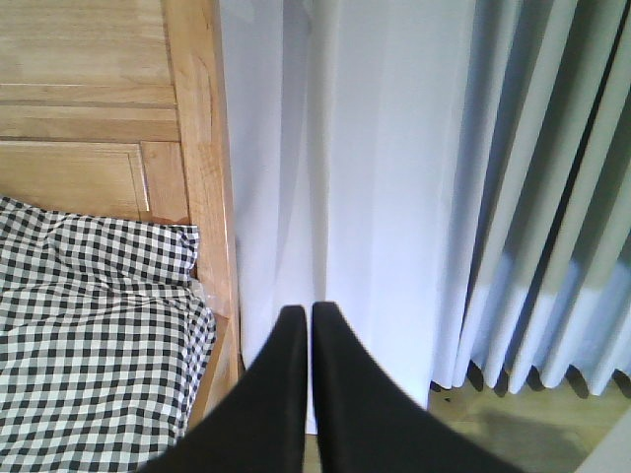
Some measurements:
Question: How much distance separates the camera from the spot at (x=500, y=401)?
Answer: Approx. 124.9 cm.

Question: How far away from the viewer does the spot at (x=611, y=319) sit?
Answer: Approx. 116.1 cm.

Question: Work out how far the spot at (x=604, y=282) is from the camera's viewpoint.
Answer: Approx. 109.9 cm.

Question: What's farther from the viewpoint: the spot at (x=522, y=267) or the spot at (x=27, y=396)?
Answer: The spot at (x=522, y=267).

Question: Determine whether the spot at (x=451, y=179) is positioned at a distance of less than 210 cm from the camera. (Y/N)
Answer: Y.

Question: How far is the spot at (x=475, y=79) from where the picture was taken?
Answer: Approx. 87.5 cm.

